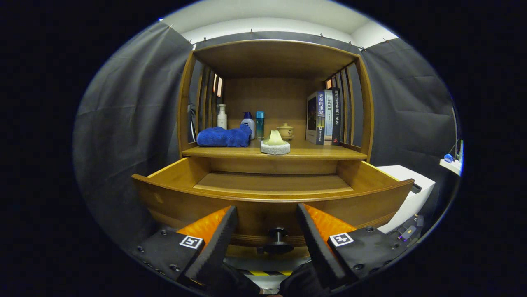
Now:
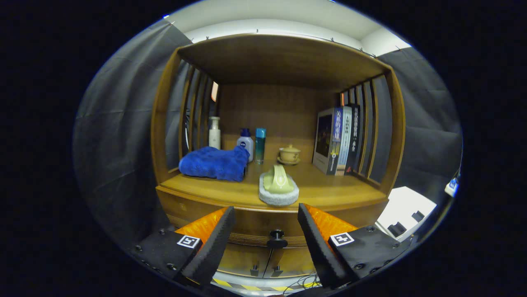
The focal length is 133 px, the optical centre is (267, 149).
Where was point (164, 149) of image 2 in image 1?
[186, 125]
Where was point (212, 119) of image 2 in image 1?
[220, 106]
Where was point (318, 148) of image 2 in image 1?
[309, 126]
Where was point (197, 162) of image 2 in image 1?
[212, 133]
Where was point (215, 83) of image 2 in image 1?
[220, 78]
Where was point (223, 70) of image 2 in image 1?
[227, 67]
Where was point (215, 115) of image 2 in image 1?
[221, 103]
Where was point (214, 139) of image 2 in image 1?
[222, 122]
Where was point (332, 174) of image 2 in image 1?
[321, 144]
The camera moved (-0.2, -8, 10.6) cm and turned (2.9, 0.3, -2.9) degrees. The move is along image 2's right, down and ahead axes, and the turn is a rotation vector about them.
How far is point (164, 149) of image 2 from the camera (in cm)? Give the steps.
In image 1: (186, 125)
Lens distortion: too large to triangulate
Estimated depth ≈ 24.0 cm
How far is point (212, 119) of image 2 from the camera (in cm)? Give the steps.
In image 1: (220, 106)
Lens distortion: too large to triangulate
Estimated depth ≈ 46.7 cm
